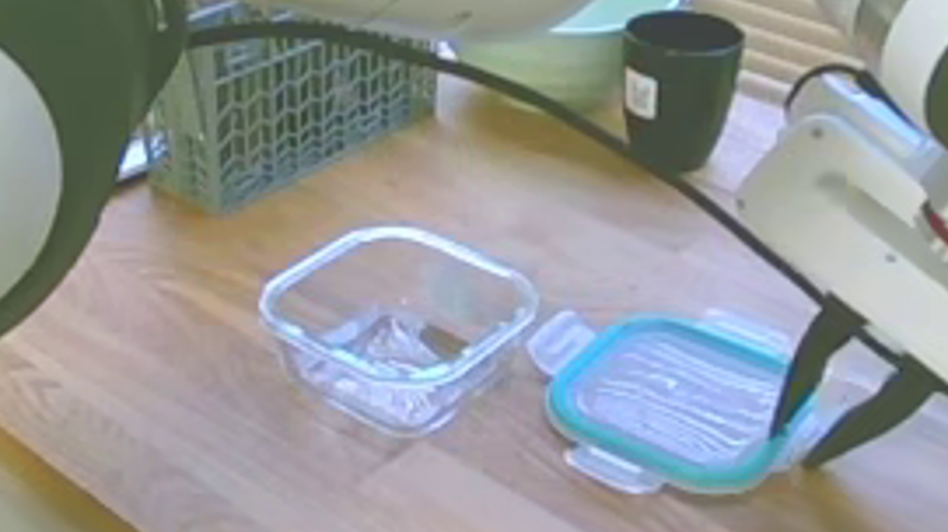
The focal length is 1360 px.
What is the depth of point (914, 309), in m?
0.616
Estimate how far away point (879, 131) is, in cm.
60.9
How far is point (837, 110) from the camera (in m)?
0.613
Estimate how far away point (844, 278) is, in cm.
63.4
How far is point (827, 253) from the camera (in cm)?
63.6
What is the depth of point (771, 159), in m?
0.639
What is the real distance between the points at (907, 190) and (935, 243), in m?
0.027
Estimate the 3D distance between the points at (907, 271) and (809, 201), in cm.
5.3
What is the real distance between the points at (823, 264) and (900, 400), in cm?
7.5
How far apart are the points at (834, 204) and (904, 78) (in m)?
0.157
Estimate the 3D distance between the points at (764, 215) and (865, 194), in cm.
5.1
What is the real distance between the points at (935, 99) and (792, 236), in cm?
18.5
